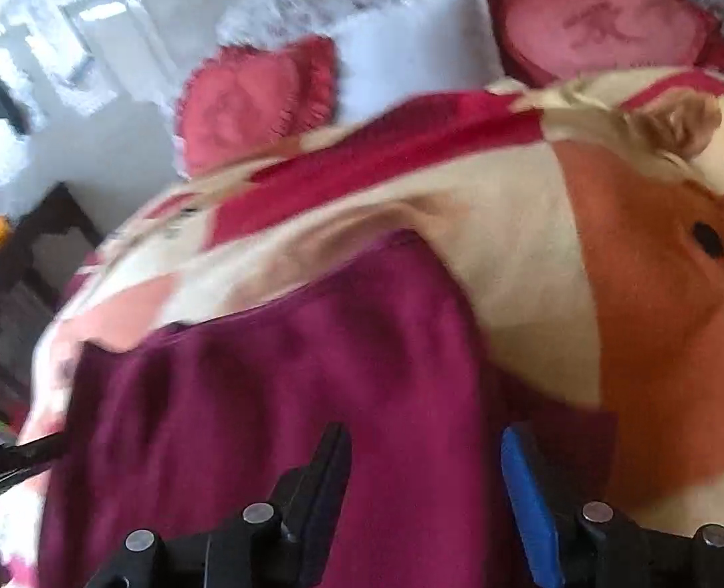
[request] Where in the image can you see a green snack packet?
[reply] Not in view.
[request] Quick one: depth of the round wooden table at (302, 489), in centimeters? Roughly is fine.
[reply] No round wooden table in this image.
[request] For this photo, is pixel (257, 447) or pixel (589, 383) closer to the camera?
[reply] pixel (589, 383)
